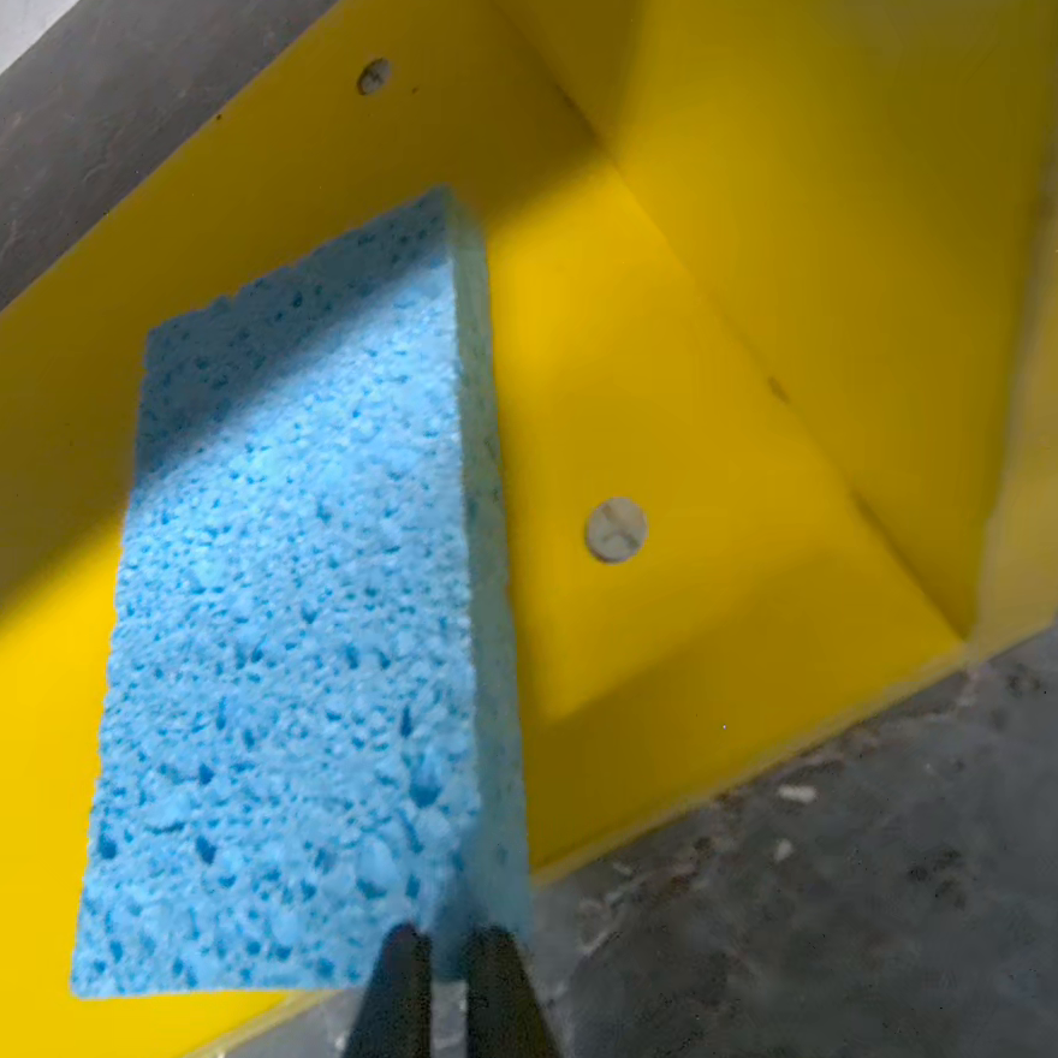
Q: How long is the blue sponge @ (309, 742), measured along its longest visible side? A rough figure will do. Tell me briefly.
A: 4 inches, roughly.
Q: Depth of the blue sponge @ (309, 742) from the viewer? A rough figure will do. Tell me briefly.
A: About 5 inches from the camera.
